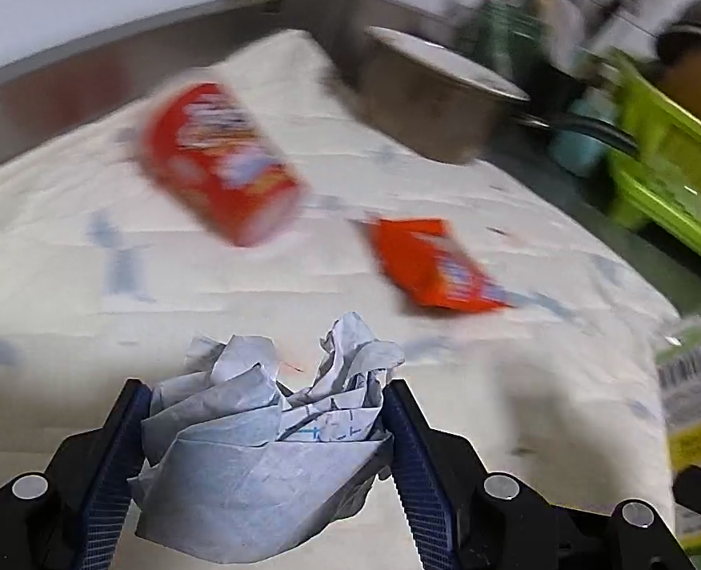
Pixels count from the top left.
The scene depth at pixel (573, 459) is 0.284 metres.
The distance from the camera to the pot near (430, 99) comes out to 0.464 metres.
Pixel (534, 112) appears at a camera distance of 0.695 metres.
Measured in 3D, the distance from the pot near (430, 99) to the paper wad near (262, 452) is 0.439 metres.
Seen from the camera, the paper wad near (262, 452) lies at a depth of 0.096 metres.
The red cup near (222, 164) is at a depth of 0.299 metres.
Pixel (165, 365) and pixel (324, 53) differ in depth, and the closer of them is pixel (165, 365).
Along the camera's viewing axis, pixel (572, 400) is 0.319 metres out.
